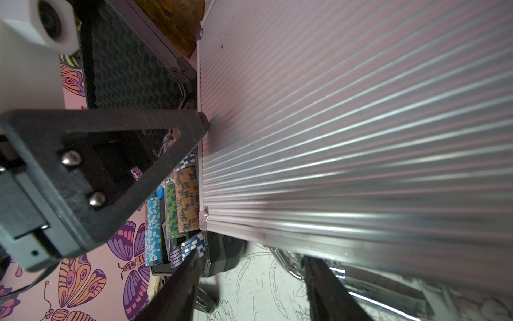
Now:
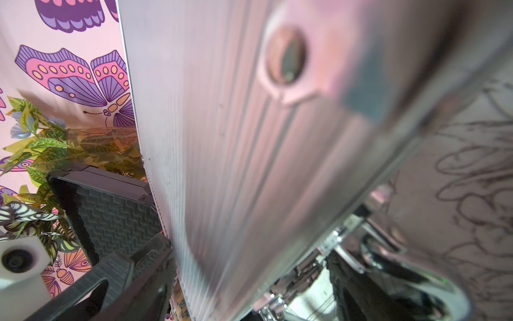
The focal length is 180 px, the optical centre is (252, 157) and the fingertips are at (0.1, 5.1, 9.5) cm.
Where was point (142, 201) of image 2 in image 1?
[173, 73]
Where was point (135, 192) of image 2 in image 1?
[167, 57]
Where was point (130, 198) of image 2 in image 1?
[159, 59]
